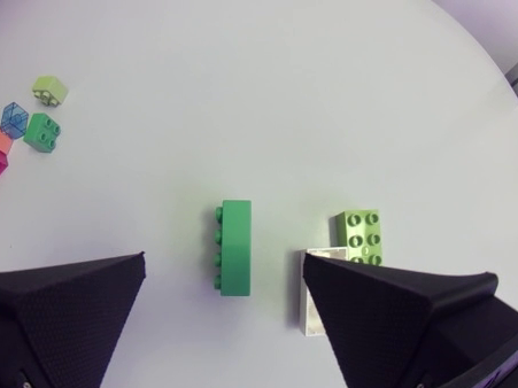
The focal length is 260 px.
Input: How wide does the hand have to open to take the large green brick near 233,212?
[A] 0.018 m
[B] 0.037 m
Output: [A]
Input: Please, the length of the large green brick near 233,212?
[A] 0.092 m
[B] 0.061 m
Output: [B]
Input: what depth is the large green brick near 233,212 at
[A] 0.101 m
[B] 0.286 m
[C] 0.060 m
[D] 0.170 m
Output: [D]
